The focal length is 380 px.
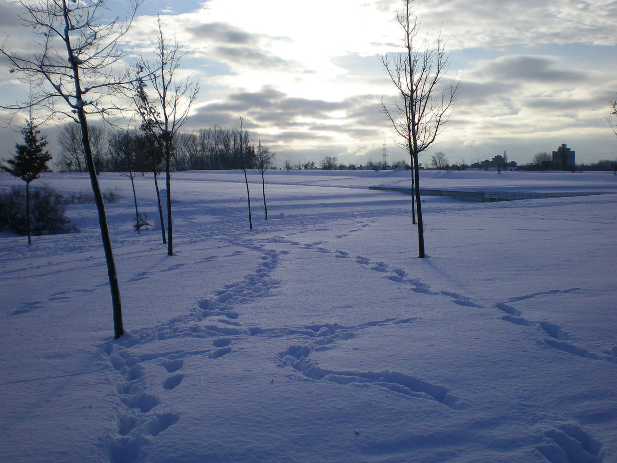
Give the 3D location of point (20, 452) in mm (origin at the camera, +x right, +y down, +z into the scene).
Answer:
(-2557, 1971, 3389)

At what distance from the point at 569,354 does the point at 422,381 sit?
85.0 inches

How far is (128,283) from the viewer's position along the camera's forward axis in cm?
1018

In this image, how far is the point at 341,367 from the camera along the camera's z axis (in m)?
4.71

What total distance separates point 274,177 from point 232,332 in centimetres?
6976

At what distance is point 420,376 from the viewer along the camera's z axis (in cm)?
435

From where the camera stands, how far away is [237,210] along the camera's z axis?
32089mm

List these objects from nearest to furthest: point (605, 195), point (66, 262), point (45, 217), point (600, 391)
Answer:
1. point (600, 391)
2. point (66, 262)
3. point (45, 217)
4. point (605, 195)

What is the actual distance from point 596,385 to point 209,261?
10891mm

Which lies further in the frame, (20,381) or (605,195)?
(605,195)

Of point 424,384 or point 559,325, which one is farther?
point 559,325

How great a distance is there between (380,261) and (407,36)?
21.5 feet

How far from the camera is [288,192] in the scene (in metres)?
44.1

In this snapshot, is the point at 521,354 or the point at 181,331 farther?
the point at 181,331

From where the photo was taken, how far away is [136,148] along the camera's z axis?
72.1ft

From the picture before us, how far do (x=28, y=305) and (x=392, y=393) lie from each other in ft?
27.2

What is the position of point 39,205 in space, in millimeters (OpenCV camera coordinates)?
(-18313, -1739, 26092)

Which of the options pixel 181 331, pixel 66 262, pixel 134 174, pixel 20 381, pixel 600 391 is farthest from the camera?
pixel 134 174

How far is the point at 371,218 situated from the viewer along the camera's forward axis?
26880 mm

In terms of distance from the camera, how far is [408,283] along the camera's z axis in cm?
876

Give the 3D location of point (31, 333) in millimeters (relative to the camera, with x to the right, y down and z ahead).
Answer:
(-4732, 1754, 6530)

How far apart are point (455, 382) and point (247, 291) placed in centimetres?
537

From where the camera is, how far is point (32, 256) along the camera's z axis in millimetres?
15745
